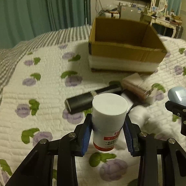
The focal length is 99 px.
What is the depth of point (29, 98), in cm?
19.7
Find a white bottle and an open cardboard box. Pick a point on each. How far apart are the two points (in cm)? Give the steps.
White bottle: pixel (108, 116), depth ≈ 8.1 cm
Open cardboard box: pixel (125, 52), depth ≈ 22.4 cm
Gap in the image plane ≈ 12.3 cm
Depth gap = 22.4 − 8.1 = 14.3 cm
Distance = √(gap in the image plane² + depth gap²) = √(12.3² + 14.3²) = 18.9 cm
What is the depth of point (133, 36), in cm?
36.6
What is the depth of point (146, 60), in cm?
25.0
